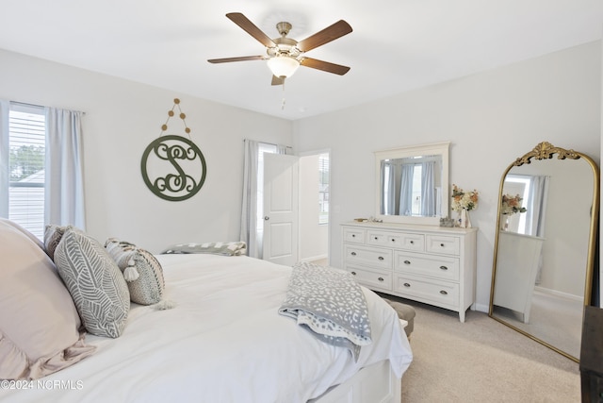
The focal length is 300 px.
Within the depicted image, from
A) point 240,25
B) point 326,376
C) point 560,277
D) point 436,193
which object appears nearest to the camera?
point 326,376

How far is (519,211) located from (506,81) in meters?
1.37

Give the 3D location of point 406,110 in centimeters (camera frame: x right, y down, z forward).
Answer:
(138, -119, 394)

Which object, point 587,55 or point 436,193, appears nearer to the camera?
point 587,55

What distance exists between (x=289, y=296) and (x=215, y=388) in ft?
1.80

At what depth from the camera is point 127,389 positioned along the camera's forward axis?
2.85 feet

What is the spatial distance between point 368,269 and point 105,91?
148 inches

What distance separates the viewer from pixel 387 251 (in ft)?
11.8

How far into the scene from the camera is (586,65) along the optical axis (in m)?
2.70

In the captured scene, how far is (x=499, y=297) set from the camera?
3.11 m

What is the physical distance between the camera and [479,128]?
335cm

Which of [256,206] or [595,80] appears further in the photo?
[256,206]

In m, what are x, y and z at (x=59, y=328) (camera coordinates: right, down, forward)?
(-0.81, 0.42, 1.00)

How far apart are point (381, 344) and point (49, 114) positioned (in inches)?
147

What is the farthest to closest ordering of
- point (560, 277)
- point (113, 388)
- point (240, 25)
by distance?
point (560, 277) → point (240, 25) → point (113, 388)

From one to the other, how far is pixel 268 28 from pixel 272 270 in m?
1.93

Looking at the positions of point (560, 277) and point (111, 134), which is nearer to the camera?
point (560, 277)

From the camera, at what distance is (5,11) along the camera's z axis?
7.47 feet

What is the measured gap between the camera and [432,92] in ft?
12.1

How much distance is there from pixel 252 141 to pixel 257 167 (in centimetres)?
43

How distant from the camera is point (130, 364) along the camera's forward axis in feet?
3.14

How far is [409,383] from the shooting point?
2057 mm

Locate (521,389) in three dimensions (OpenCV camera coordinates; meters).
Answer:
(1.46, 1.25, 2.00)
